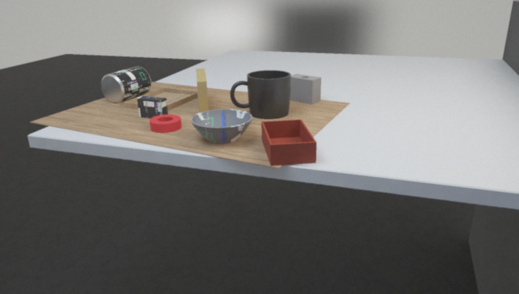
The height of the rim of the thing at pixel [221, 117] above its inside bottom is 3.5 cm.
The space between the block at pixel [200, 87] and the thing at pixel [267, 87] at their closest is 5.1 cm.
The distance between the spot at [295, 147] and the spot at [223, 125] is 21.0 cm.
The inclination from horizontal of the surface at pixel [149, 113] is 90 degrees.
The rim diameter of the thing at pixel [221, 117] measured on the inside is 10.9 cm.
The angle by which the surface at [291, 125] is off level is 90 degrees.
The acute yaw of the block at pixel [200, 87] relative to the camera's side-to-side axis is 82 degrees.
